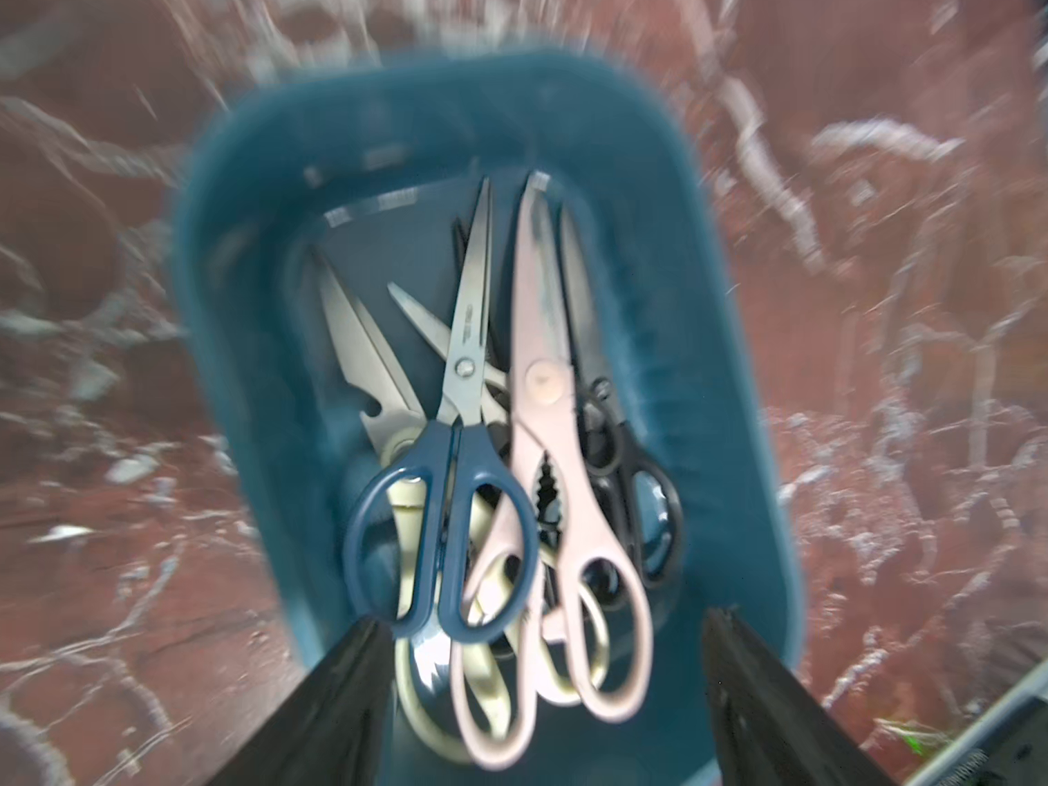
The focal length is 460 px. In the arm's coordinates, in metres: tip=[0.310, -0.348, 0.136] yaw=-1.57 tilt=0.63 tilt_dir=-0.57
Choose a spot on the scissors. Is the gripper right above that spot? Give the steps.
Scissors: at (463, 366)
Going straight down, the gripper lands at: (468, 530)
Gap right in the image ≈ 0.002 m
Gap up in the image ≈ 0.056 m
Image right, in the arm's axes = (cos(yaw), sin(yaw)) = (cos(-1.57), sin(-1.57)) = (0.001, -1.000)
Image up, in the arm's axes = (-sin(yaw), cos(yaw)) = (1.000, 0.001)
Move = gap right * image right + gap up * image up = 0.002 * (0.001, -1.000) + 0.056 * (1.000, 0.001) = (0.056, -0.002) m
Target = tip + move = (0.310, -0.348) + (0.056, -0.002) = (0.366, -0.350) m
Length of the move = sqrt(0.056^2 + (-0.002)^2) = 0.056 m
Lined up (within 0.02 m)? 0.056 >= 0.02, so no
